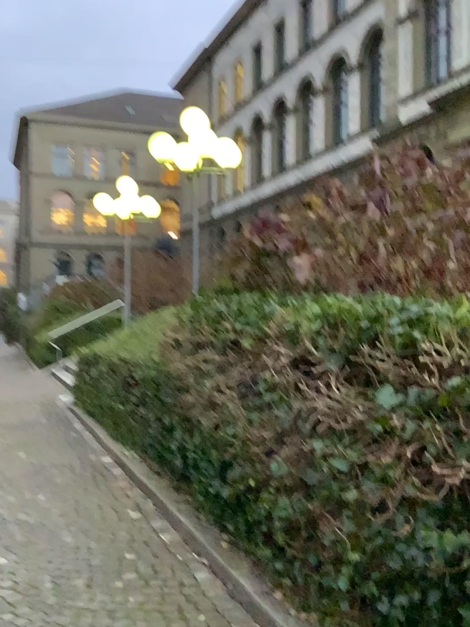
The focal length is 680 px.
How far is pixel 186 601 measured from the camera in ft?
11.7

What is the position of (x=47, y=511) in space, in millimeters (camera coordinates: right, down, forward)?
(-1328, 1400, 4883)

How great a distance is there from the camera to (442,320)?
8.43 feet

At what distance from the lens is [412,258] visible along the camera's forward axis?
3.93 metres

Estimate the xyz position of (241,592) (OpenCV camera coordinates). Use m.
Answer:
(0.03, 1.46, 3.63)

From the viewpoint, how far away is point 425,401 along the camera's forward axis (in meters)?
2.50

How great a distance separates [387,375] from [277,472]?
87 centimetres

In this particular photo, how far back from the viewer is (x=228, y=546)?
408 centimetres

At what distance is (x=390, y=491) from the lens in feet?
8.54

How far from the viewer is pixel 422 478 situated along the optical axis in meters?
2.53

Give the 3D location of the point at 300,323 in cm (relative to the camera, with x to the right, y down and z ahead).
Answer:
(33, 5, 350)

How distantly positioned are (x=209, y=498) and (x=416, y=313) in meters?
2.15

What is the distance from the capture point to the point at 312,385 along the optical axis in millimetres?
3253

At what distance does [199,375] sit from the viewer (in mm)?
4809
